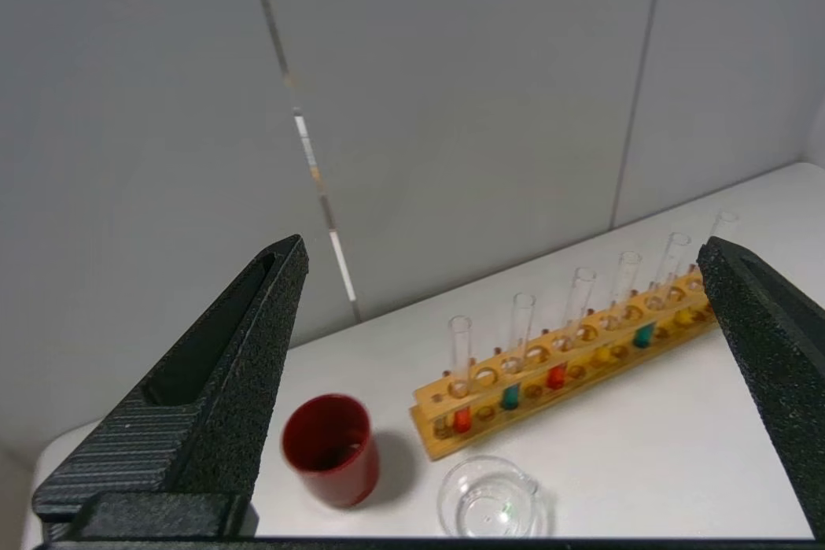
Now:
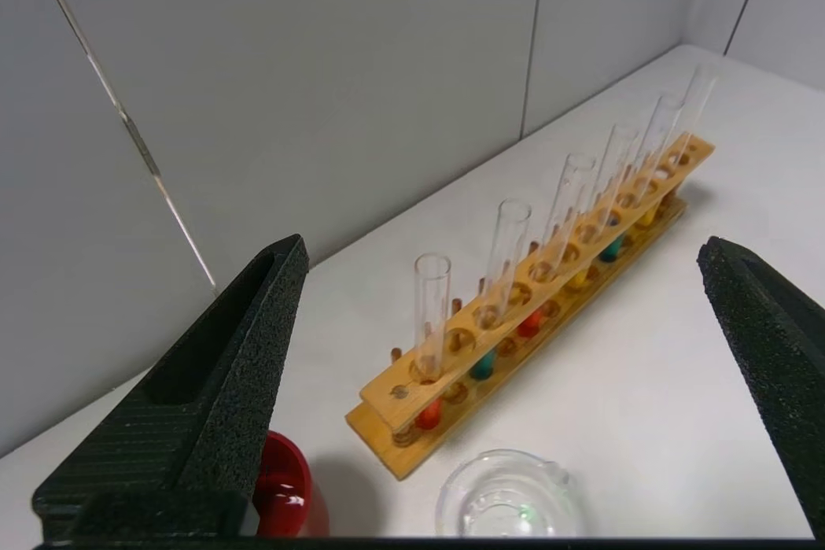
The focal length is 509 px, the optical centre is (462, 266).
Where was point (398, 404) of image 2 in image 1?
[433, 406]
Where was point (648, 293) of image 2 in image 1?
[669, 380]
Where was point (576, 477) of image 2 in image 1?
[551, 495]
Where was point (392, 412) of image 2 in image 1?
[428, 410]
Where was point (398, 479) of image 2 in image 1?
[431, 460]
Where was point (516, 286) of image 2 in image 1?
[537, 348]
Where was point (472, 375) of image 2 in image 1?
[501, 405]
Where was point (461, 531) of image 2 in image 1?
[459, 508]
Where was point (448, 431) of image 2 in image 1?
[474, 438]
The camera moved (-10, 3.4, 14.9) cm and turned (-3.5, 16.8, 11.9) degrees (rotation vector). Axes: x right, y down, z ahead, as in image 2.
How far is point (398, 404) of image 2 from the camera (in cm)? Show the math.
In image 1: (433, 406)
Lens distortion: small
Corrected for the turn = (433, 406) rotated by (3.5, -16.8, -11.9) degrees = (307, 399)
Disparity in x = 307 − 398 = -91 px
Pixels from centre = 307 − 462 = -155 px
Depth = (focal length × move right − pixels from centre × move ahead) / disparity = (509 × (-10) − (-155) × 14.9) / (-91) = (-5090 − (-2309.5)) / (-91) = -2780.5 / (-91) = 30.6 cm
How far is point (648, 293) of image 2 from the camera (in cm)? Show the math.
In image 1: (669, 380)
Lens distortion: small
Corrected for the turn = (669, 380) rotated by (3.5, -16.8, -11.9) degrees = (523, 314)
Disparity in x = 523 − 648 = -125 px
Pixels from centre = 523 − 462 = 61 px
Depth = (focal length × move right − pixels from centre × move ahead) / disparity = (509 × (-10) − 61 × 14.9) / (-125) = (-5090 − 908.9) / (-125) = -5998.9 / (-125) = 48.0 cm
